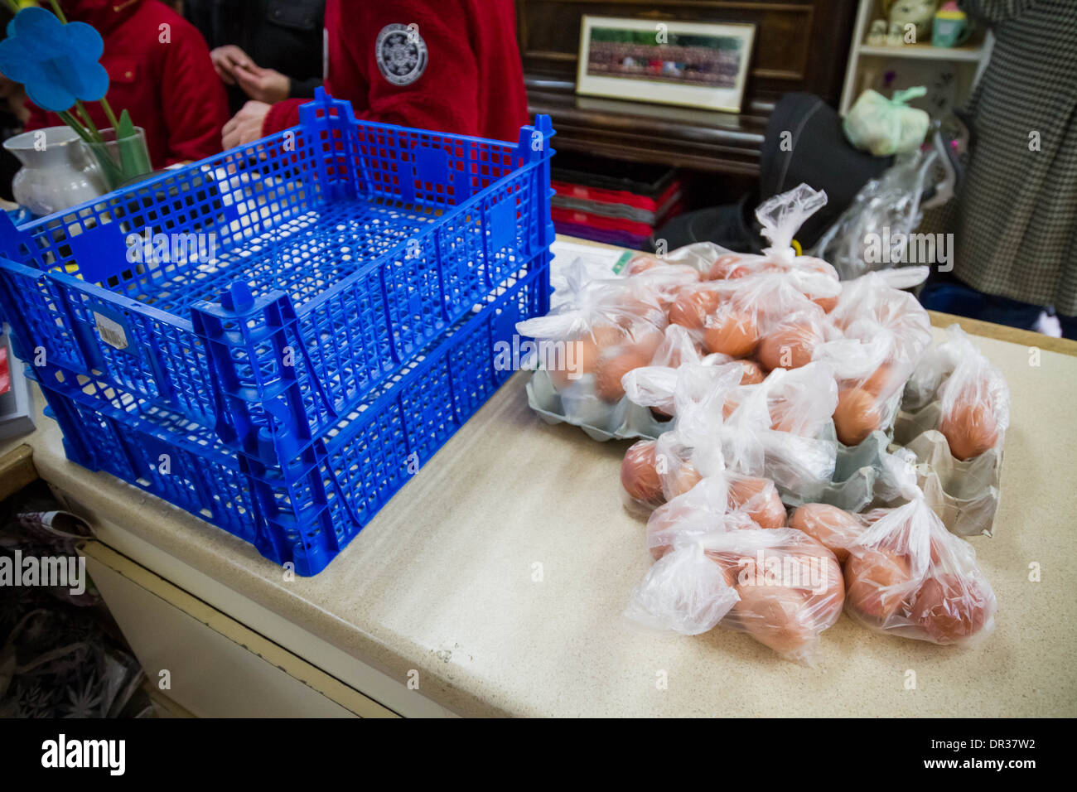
> Of the surface at (1029, 36) and the cardboard egg tray near (853, 462), which is a longer way from the camera?
A) the cardboard egg tray near (853, 462)
B) the surface at (1029, 36)
B) the surface at (1029, 36)
> Out of the knotted plastic bag near (916, 572) and the surface at (221, 552), which is closer in?
A) the surface at (221, 552)
B) the knotted plastic bag near (916, 572)
B) the knotted plastic bag near (916, 572)
> Need depth of the clear plastic bag near (740, 579) from the camera.
A) 215.8 cm
B) 61.3 cm
C) 115.0 cm
B) 61.3 cm
> Could you check if the framed photograph is closer to the camera than 260 cm?
A) No
B) Yes
B) Yes
> What is the depth value of the surface at (1000, 190)?
A) 304.2 cm
B) 571.9 cm
C) 161.8 cm
C) 161.8 cm
> Say the depth of the surface at (1047, 179).
A) 154.8 cm
B) 277.3 cm
A) 154.8 cm
> Distance from the clear plastic bag near (740, 579) to the framed photograph near (664, 61)?
A) 350.3 cm
B) 79.5 cm
C) 166.9 cm
C) 166.9 cm
